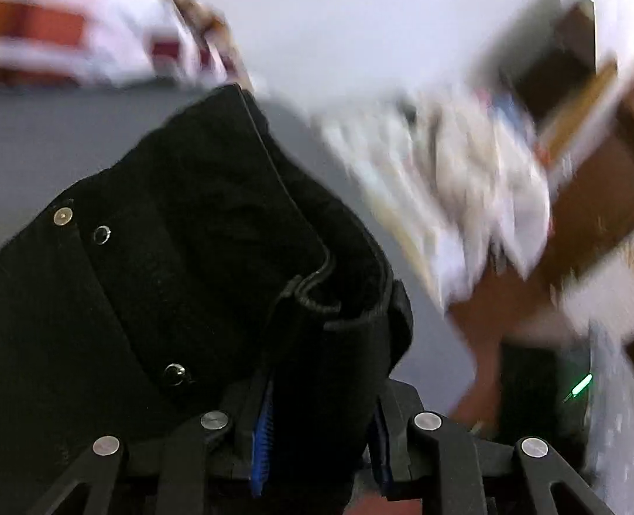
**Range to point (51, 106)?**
I'd say 28.2 centimeters.

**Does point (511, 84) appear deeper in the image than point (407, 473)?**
Yes

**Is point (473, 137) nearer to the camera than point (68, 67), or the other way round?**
Point (68, 67), by the look of it.

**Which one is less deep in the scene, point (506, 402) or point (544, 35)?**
I'd say point (506, 402).

